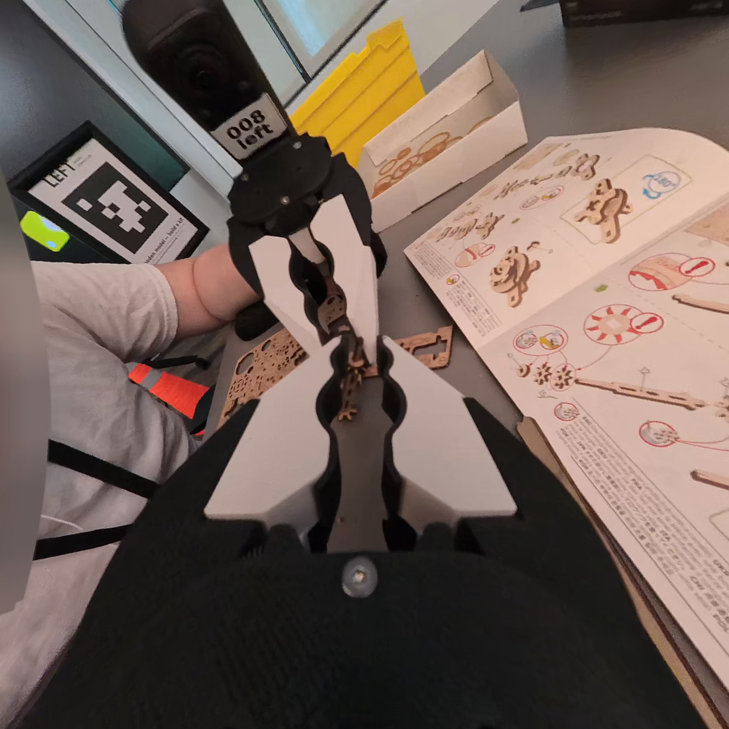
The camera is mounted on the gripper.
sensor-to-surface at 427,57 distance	215.2 cm.
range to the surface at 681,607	8.9 cm.
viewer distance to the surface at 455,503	6.5 cm.
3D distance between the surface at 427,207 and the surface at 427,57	275.7 cm.
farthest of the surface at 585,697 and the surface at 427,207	The surface at 427,207.
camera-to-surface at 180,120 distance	216.6 cm.
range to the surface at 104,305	34.6 cm.
